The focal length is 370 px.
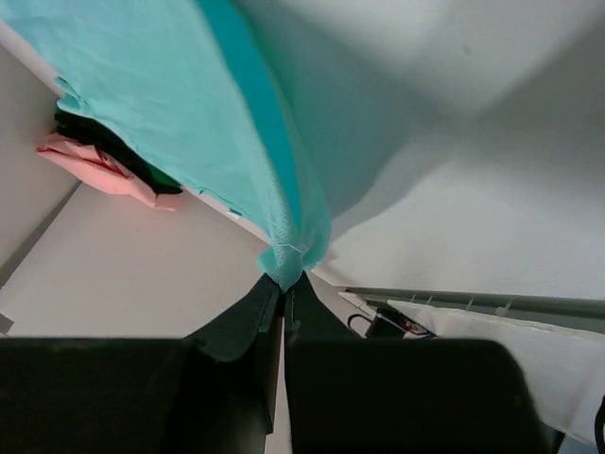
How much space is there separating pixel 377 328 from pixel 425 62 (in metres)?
0.618

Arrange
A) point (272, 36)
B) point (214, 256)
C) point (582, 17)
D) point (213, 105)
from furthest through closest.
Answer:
point (214, 256) → point (213, 105) → point (272, 36) → point (582, 17)

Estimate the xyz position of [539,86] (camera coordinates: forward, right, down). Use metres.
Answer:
(0.097, 0.063, -0.039)

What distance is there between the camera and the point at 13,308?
0.867m

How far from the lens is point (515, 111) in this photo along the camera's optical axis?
109 millimetres

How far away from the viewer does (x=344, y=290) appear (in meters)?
0.901

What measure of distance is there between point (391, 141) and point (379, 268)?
280 millimetres

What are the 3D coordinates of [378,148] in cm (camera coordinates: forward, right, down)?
(17.8, 3.6, -4.1)

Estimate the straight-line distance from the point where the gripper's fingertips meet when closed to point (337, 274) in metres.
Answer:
0.569

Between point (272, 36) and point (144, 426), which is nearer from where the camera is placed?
point (144, 426)

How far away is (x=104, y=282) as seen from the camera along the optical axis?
3.020ft

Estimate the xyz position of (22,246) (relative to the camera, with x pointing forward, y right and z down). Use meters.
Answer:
(0.894, -0.686, 0.033)

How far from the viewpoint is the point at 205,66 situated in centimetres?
19.1

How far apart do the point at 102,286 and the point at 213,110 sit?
32.40 inches

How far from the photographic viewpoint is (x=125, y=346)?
3.5 cm

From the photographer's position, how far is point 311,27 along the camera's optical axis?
13.0 cm

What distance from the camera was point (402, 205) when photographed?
0.224 metres

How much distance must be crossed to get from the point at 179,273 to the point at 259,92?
34.45 inches

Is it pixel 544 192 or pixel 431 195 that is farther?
pixel 431 195

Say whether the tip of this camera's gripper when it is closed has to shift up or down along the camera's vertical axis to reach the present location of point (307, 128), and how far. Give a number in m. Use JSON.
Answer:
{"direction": "up", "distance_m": 0.074}

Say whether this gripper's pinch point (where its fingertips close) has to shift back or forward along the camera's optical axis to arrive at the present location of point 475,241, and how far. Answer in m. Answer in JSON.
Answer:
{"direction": "forward", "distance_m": 0.058}

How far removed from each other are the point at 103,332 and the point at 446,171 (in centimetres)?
95.0

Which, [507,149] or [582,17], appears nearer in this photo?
[582,17]

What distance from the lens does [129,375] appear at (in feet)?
0.109

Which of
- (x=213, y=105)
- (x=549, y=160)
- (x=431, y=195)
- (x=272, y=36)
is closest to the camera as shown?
(x=549, y=160)

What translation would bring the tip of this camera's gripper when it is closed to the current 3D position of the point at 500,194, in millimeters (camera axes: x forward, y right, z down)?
(3, 88, -32)

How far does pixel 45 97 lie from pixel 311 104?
73.3cm
